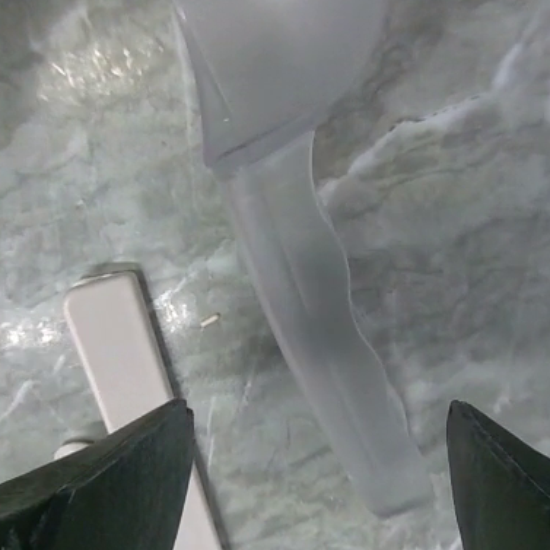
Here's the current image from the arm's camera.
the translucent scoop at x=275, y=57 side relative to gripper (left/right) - left
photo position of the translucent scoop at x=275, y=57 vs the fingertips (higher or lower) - higher
